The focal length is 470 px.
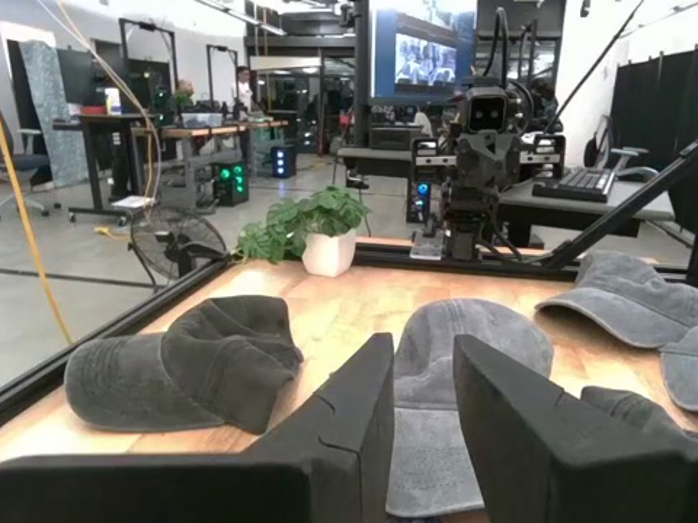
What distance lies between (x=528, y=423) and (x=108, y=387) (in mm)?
405

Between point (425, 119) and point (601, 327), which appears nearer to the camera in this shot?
point (601, 327)

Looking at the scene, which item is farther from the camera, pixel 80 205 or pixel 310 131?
pixel 310 131

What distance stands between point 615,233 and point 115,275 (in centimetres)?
326.3

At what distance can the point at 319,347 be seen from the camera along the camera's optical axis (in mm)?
514

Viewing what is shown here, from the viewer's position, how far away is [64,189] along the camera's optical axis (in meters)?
5.089

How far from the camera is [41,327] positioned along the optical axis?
256.1 cm

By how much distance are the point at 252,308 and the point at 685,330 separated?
18.44 inches

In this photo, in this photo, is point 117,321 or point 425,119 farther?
point 425,119

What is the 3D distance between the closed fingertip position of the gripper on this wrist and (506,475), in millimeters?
40

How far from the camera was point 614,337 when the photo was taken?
53.2 centimetres

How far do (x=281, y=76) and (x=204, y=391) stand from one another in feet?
18.433

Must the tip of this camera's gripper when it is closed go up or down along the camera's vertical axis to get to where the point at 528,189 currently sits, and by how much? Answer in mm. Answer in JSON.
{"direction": "up", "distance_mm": 190}

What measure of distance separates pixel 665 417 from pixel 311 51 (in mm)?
5707

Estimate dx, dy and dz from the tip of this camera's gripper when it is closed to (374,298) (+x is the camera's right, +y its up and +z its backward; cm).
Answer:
(2.0, -3.1, -53.8)

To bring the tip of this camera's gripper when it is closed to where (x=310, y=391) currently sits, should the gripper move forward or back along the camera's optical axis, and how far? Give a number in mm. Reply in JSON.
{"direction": "forward", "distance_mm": 326}

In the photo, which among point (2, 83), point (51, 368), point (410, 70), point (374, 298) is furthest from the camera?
point (2, 83)

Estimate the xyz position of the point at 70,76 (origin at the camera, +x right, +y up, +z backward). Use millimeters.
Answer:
(-2602, 1738, -4544)

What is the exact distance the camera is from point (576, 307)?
1.744ft

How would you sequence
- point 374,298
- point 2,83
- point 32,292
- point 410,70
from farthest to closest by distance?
point 2,83 → point 32,292 → point 410,70 → point 374,298

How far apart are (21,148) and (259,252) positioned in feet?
16.689

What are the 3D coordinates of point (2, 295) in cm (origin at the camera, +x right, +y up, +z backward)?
(-210.8, -20.9, -295.9)

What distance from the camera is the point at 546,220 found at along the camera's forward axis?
101.6 centimetres

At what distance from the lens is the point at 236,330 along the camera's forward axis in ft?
1.519

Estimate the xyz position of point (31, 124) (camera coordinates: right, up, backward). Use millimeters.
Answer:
(-3030, 1314, -4649)

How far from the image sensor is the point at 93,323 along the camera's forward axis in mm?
2597

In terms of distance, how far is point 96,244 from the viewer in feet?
13.009
